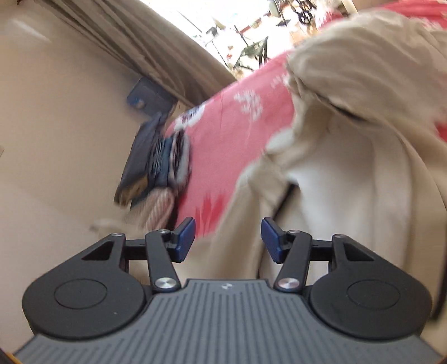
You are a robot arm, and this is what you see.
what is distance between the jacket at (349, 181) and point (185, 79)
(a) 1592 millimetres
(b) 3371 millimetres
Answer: a
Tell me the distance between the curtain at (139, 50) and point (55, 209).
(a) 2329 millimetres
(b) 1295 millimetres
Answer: b
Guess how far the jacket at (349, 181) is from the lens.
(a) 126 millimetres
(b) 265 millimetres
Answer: b
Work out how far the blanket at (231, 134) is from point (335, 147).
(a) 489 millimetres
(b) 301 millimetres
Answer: b
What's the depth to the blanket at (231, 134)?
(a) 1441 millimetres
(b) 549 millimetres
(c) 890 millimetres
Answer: b
